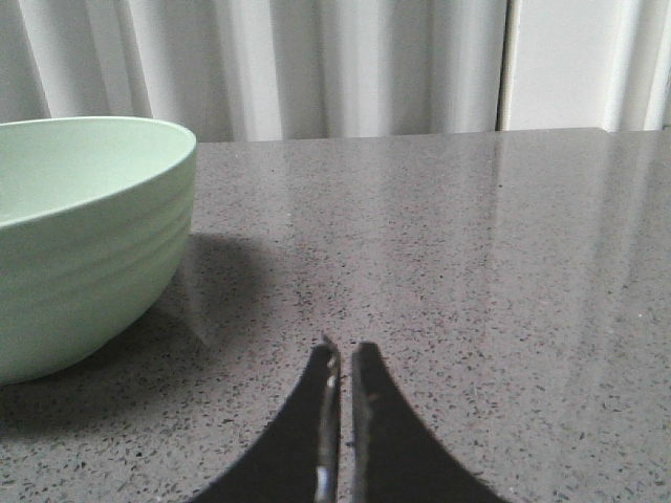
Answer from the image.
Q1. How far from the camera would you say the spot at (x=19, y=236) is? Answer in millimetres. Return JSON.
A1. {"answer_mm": 177}

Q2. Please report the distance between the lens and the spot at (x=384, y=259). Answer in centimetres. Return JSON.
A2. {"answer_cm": 34.9}

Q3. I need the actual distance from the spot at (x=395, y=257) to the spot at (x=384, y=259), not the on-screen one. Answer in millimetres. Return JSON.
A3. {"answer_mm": 9}

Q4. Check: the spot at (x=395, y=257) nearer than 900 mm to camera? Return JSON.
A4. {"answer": true}

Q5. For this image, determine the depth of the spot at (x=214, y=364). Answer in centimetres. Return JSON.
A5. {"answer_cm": 25.5}

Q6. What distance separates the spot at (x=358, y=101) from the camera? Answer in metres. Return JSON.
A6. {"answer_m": 0.657}

